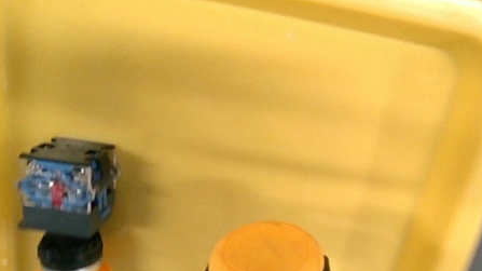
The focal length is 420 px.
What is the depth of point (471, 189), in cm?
19.3
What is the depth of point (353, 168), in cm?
21.8
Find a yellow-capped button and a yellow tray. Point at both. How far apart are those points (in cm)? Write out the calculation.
Yellow-capped button: pixel (269, 261), depth ≈ 13.4 cm
Yellow tray: pixel (343, 104), depth ≈ 20.7 cm
Offset across the image ≈ 6.6 cm
Depth offset = 20.7 - 13.4 = 7.3 cm
Distance = √(offset across the image² + depth offset²) = √(6.6² + 7.3²) = 9.8 cm
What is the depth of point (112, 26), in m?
0.20
